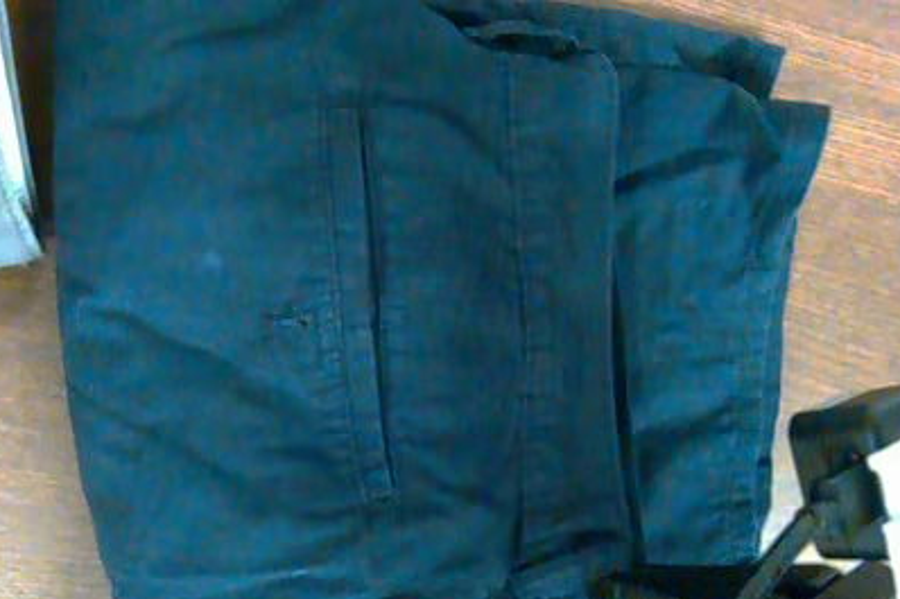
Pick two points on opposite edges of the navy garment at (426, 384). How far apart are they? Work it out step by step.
Real size ≈ 28.7 cm
Edge pixels: (68, 384), (776, 384)
Size in the image = 776 − 68 = 708 px
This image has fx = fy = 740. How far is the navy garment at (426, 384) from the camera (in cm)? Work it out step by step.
Depth = focal length × real size ÷ size in the image = 740 × 28.7 ÷ 708 = 30.0 cm
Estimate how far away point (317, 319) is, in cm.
26.1
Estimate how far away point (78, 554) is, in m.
0.30
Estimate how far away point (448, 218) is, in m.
0.28
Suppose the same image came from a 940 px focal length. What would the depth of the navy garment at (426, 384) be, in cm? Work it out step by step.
Depth = focal length × real size ÷ size in the image = 940 × 28.7 ÷ 708 = 38.1 cm
